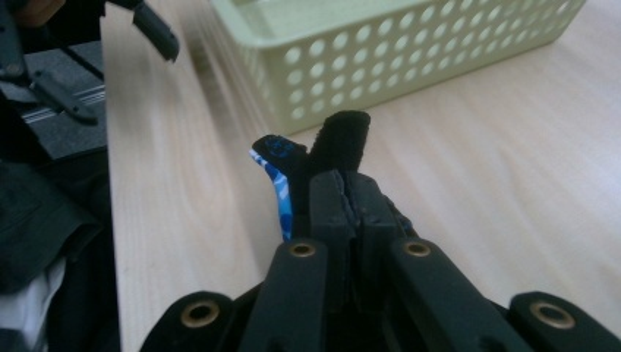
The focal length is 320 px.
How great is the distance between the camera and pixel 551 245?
0.183 meters

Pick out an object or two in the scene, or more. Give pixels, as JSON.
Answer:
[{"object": "cloth", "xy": [340, 138]}]

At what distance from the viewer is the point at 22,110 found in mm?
1224

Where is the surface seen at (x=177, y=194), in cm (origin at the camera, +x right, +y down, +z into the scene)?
(-8.9, 1.2, 21.4)

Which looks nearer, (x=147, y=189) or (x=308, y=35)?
(x=308, y=35)

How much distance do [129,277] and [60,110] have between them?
0.114 metres

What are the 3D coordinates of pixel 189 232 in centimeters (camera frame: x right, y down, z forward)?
(-7.5, 3.5, 19.9)

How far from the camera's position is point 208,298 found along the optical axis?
0.060 m

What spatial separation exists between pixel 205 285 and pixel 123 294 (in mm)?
47

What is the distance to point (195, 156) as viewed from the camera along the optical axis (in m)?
0.231

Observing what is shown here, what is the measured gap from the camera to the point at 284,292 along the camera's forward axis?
0.057 meters

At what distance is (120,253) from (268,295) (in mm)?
176

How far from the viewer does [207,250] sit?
0.629 feet

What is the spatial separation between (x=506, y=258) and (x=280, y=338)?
0.584 ft

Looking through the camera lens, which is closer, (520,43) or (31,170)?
(520,43)

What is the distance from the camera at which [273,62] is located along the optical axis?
0.572ft

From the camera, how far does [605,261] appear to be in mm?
177

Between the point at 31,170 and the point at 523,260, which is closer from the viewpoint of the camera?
the point at 523,260
